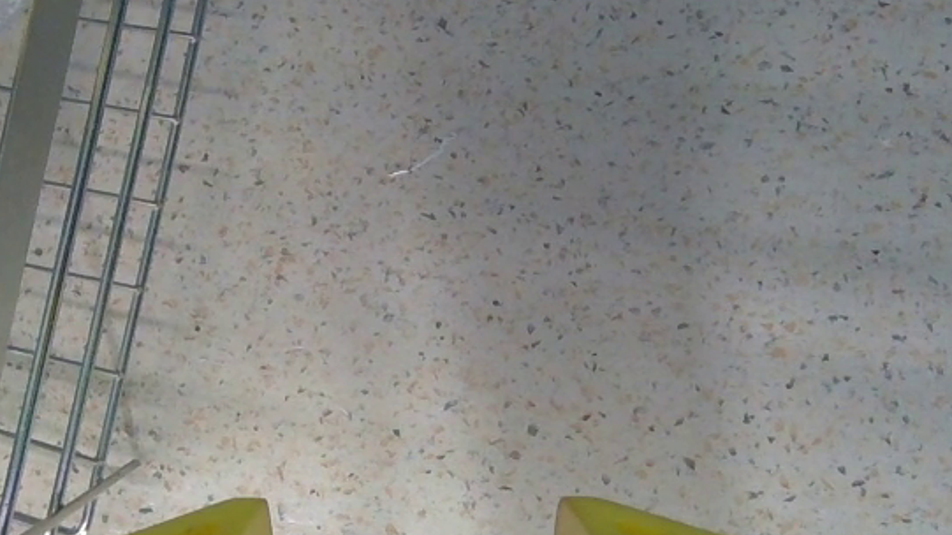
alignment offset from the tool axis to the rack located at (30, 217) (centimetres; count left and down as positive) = [8.6, -1.5]
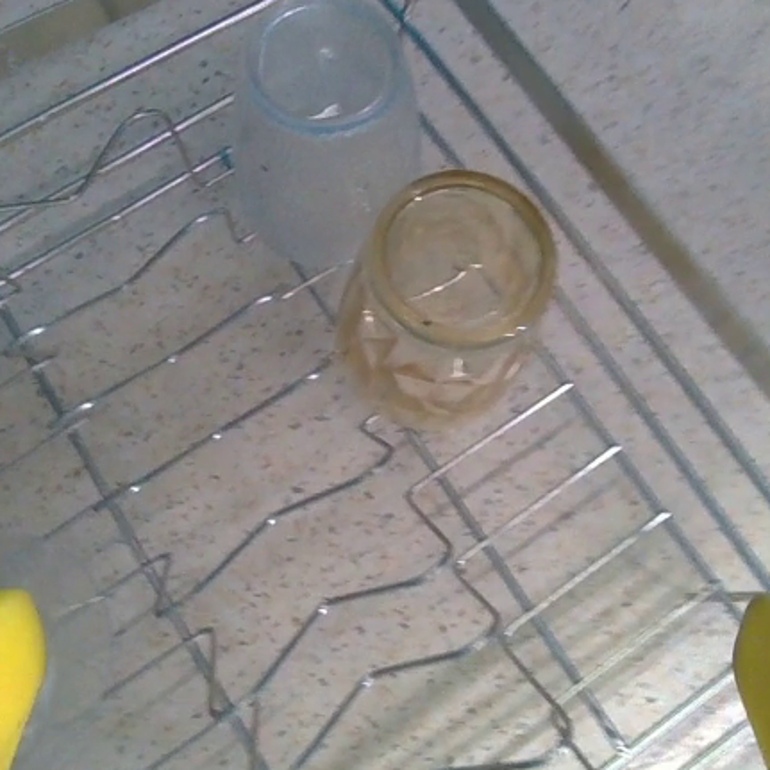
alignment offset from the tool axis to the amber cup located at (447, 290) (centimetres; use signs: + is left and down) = [-1.7, -0.5]
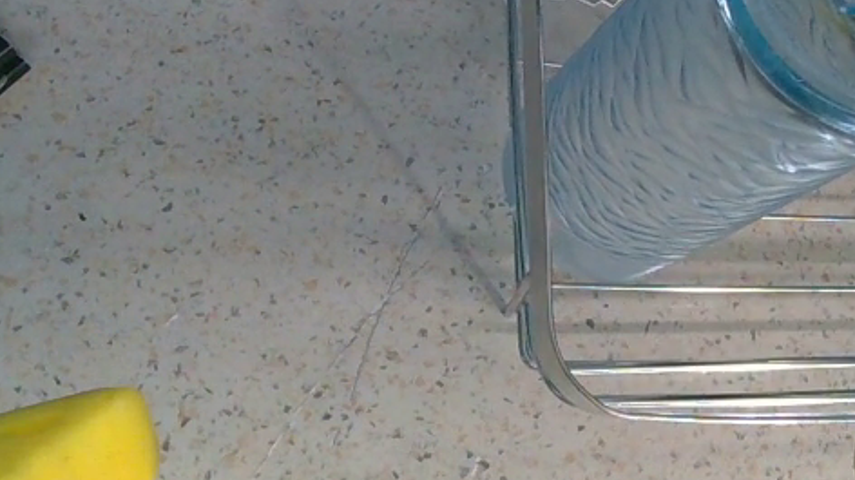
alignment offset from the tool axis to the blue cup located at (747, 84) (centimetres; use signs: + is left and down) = [-4.8, -2.5]
